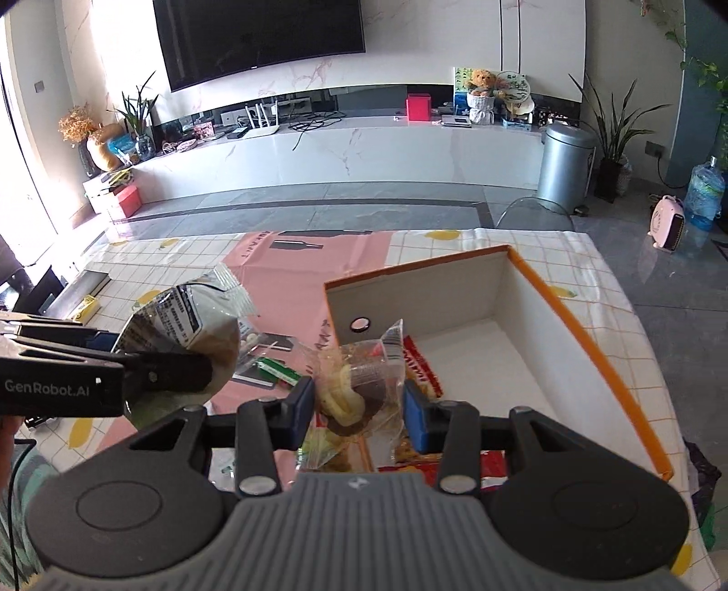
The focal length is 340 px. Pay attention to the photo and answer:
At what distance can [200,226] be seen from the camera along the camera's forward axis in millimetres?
1582

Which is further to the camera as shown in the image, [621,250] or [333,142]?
[333,142]

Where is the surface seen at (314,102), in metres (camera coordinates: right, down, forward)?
(-0.258, -1.155, 1.678)

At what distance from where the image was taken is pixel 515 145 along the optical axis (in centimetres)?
142.1

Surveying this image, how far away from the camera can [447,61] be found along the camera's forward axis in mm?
1382

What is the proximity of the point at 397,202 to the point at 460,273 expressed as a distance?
4.074ft

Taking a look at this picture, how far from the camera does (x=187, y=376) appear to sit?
5.09 inches

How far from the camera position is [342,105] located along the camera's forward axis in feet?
5.529

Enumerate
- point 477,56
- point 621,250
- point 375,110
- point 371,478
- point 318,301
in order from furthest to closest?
point 375,110
point 477,56
point 621,250
point 318,301
point 371,478

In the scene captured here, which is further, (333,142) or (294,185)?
(294,185)

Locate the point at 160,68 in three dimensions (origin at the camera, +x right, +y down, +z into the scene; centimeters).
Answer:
(-124.5, -149.0, 146.9)

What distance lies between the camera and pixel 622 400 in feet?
0.693

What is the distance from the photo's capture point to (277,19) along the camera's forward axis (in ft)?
4.051

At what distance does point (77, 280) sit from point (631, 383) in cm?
105.4

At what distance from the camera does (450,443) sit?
7.2cm

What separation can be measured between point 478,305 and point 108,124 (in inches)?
105.28

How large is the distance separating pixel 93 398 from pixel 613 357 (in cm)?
49.7
